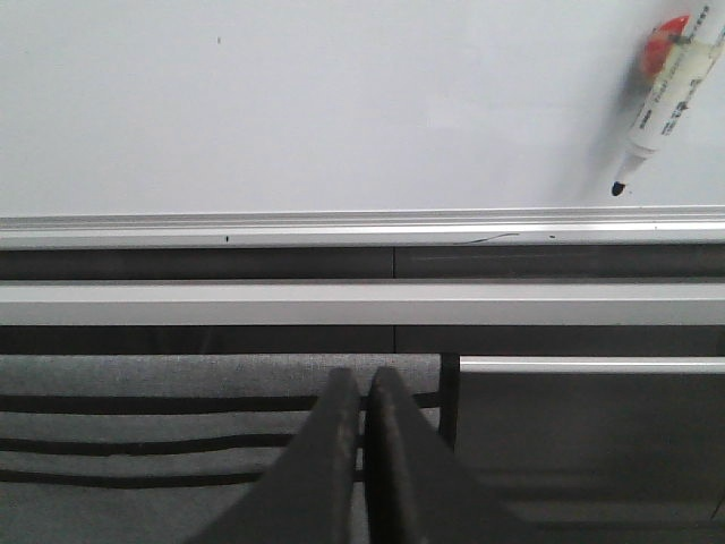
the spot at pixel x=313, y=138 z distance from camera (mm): 258
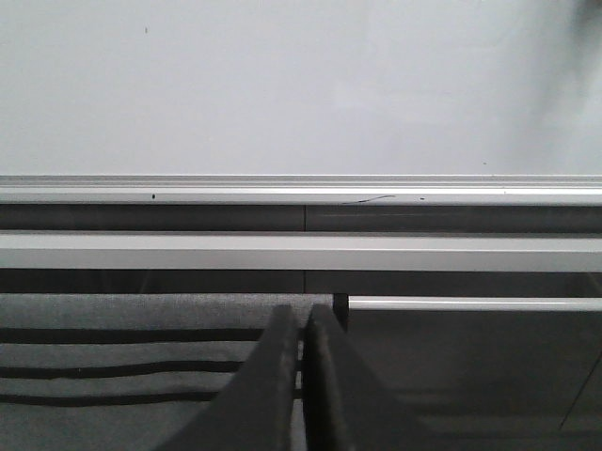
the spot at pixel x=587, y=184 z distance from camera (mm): 274
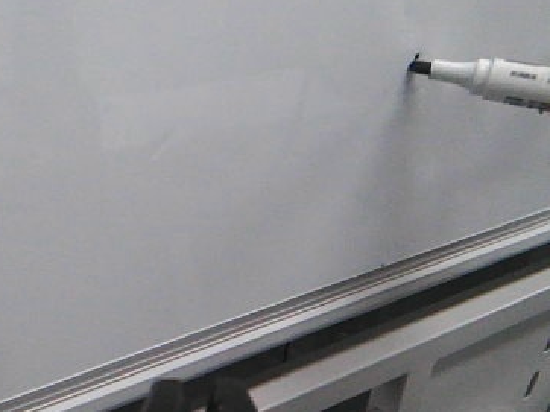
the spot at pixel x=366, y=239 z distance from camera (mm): 310
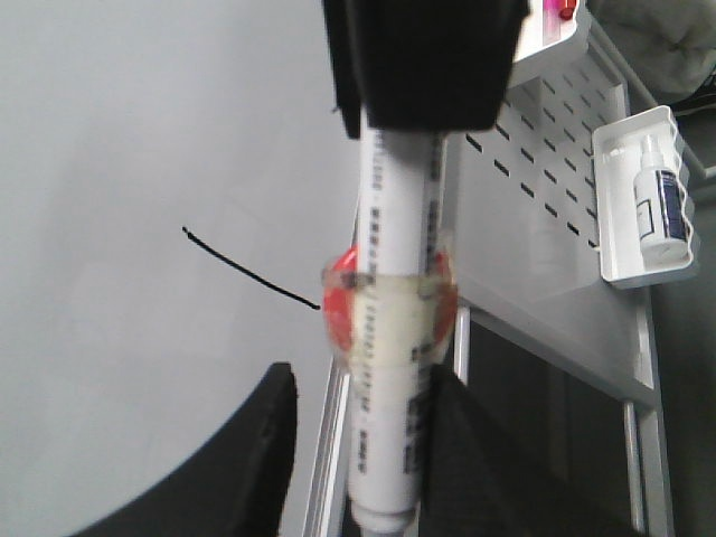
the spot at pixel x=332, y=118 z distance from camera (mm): 342
